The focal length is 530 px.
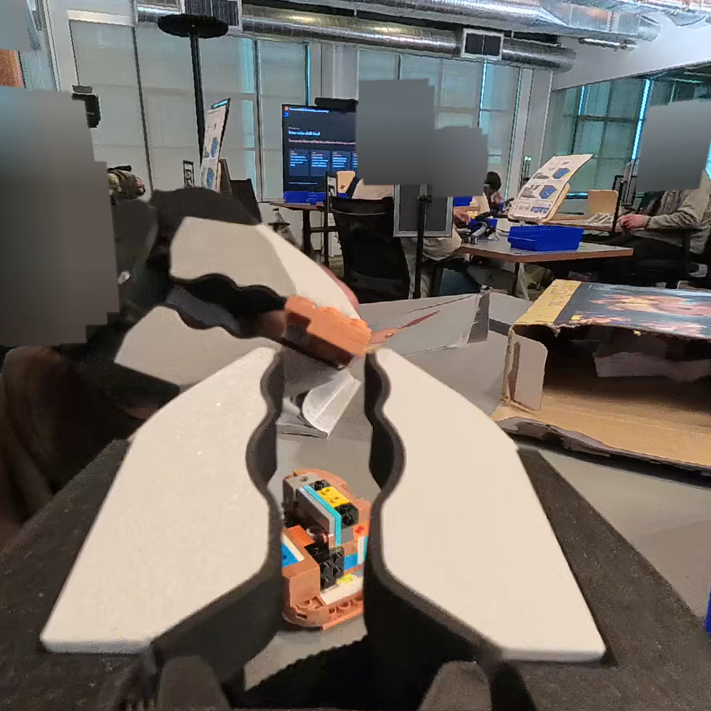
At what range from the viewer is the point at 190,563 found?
69 millimetres

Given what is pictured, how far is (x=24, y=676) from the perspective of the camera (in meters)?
0.055

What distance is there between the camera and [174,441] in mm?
91

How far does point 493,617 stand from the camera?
6.6 centimetres

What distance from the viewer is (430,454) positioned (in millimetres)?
93

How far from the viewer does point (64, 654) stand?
5.7 cm

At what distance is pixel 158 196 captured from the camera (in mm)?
229

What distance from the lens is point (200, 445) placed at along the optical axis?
9.1cm

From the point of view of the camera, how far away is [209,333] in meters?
0.180

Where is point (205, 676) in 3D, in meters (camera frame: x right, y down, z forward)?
(-0.017, 0.036, 0.056)
